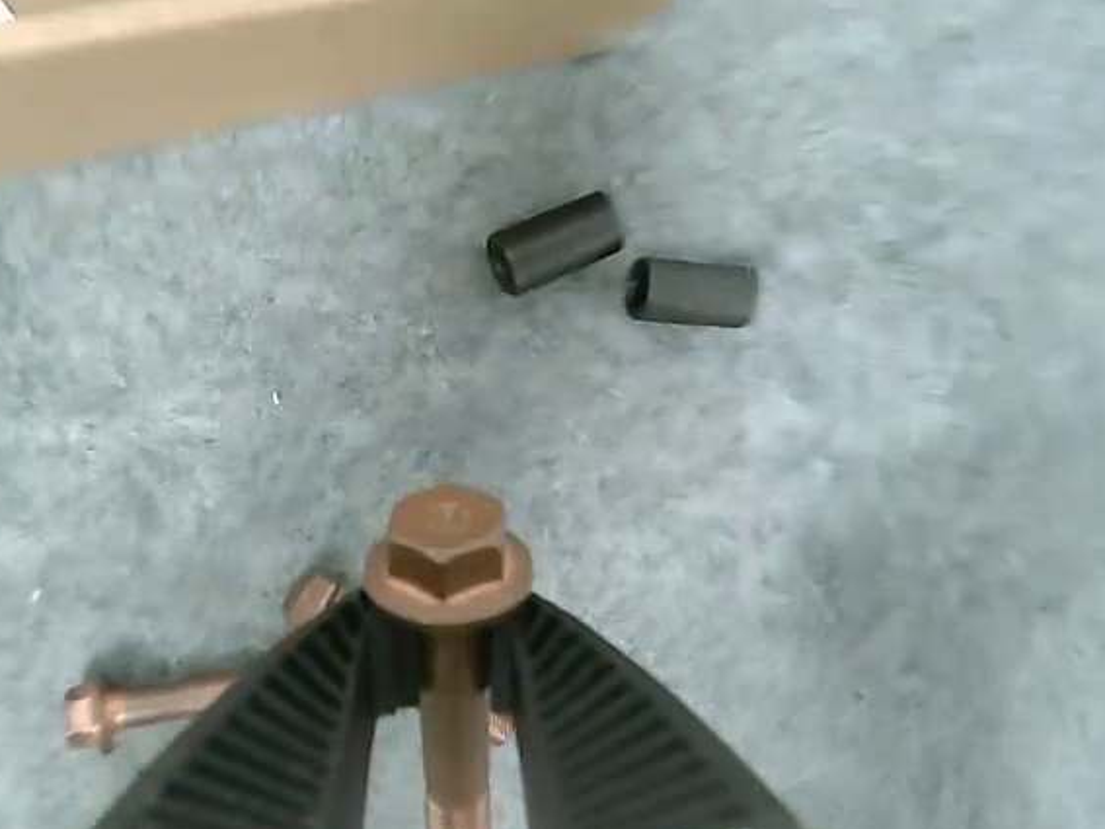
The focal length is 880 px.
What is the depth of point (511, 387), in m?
0.254
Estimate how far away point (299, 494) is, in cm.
24.1
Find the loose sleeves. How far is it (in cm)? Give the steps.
Position in the image: (554, 242)
Edges: (491, 269), (619, 217)
Span in the image = √((619 - 491)² + (269 - 217)²) = 138 px
Actual span ≈ 3.8 cm
Distance = focal length · actual span / span in the image = 880 · 3.8 / 138 = 24.2 cm
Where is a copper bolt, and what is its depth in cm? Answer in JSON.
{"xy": [447, 570], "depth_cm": 10.9}
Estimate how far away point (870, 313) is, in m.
0.282
